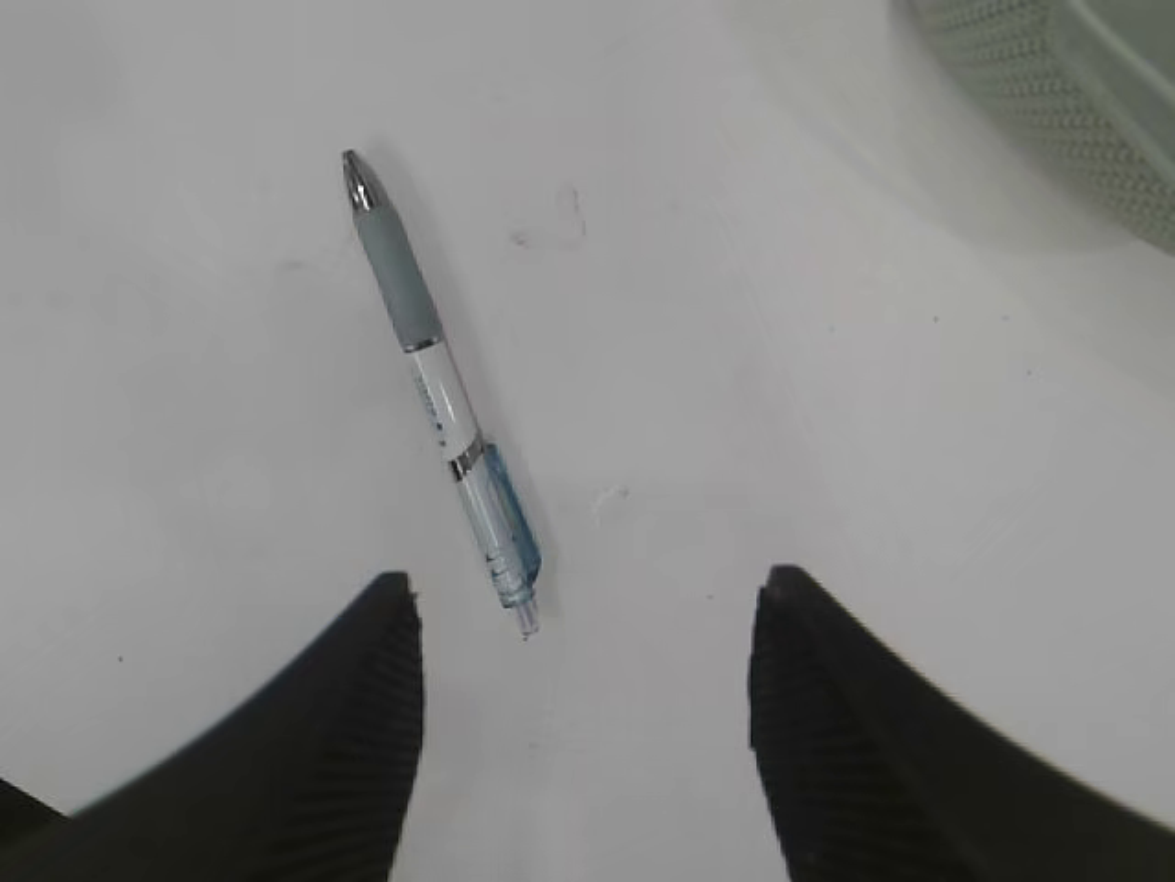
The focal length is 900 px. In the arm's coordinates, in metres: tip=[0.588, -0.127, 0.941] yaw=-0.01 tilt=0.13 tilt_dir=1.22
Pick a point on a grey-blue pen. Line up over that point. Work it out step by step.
Grey-blue pen: at (503, 537)
Going straight down, the gripper lands at: (551, 340)
Error right in the picture ≈ -0.014 m
Error up in the picture ≈ -0.056 m
Picture right, in the arm's axes = (cos(yaw), sin(yaw)) = (cos(-0.01), sin(-0.01)) = (1.000, -0.010)
Picture up, in the arm's axes = (-sin(yaw), cos(yaw)) = (0.010, 1.000)
Move = error right · picture right + error up · picture up = -0.014 · (1.000, -0.010) + (-0.056) · (0.010, 1.000) = (-0.015, -0.056) m
Target = tip + move = (0.588, -0.127) + (-0.015, -0.056) = (0.573, -0.183) m
Distance to move = √((-0.015)² + (-0.056)²) = 0.058 m
Lined up before moving (within 0.02 m)? 0.058 ≥ 0.02, so no
